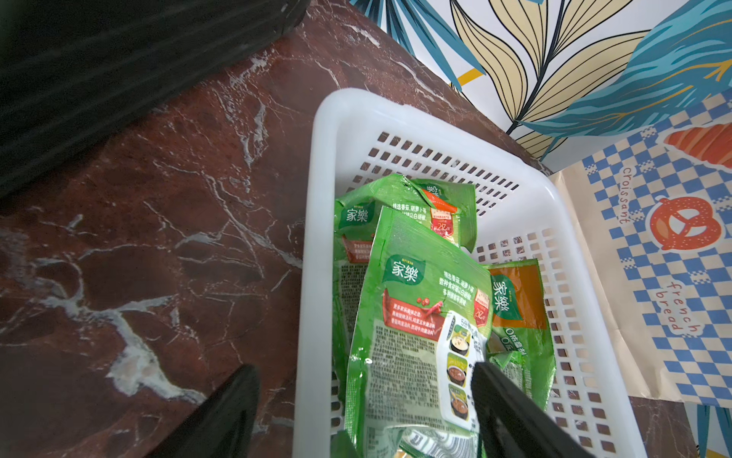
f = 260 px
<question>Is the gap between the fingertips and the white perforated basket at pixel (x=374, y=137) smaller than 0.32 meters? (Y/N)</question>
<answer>Y</answer>
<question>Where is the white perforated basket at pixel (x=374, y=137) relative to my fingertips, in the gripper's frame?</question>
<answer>right: 0.007 meters / up: 0.060 meters / forward: 0.126 meters</answer>
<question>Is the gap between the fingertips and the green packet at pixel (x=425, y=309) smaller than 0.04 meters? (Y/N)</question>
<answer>N</answer>
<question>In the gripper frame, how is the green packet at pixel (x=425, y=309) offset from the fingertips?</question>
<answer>right: 0.039 meters / down: 0.032 meters / forward: 0.065 meters</answer>
